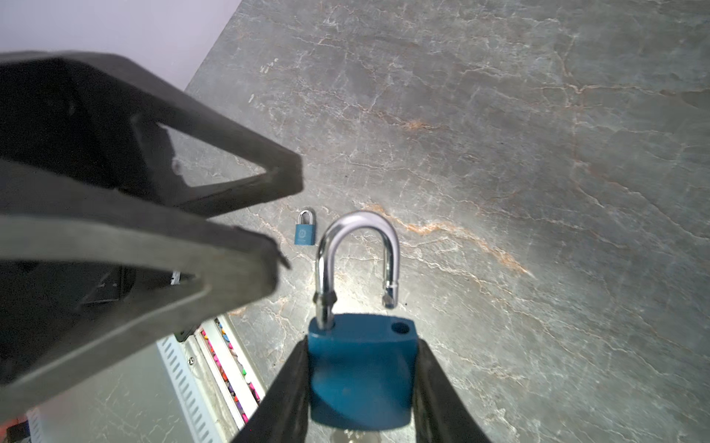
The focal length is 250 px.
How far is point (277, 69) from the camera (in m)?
0.387
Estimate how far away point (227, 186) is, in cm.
10.9
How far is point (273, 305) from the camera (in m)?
0.322
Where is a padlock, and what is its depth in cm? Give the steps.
Pixel: (304, 229)
Opposite edges: (304, 245), (306, 209)
Apparent span = √((306 − 304)² + (245 − 209)²) = 36 px
Physical span ≈ 4.5 cm
Depth = focal length × physical span ÷ apparent span = 250 × 4.5 ÷ 36 = 31.2 cm
